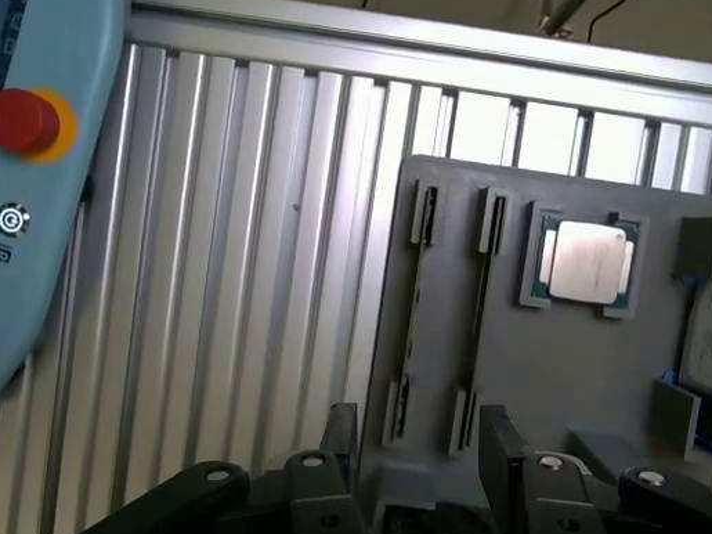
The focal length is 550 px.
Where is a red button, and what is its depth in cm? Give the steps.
Position in the image: (22, 123)
Edge pixels: (7, 150), (35, 94)
Size in the image = sqrt((35 - 7)**2 + (150 - 94)**2) = 63 px
True size ~ 2.9 cm
Distance = focal length * true size / size in the image = 550 * 2.9 / 63 = 25.3 cm
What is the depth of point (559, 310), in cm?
30.9
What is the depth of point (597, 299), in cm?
29.6
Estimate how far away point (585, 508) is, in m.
0.086
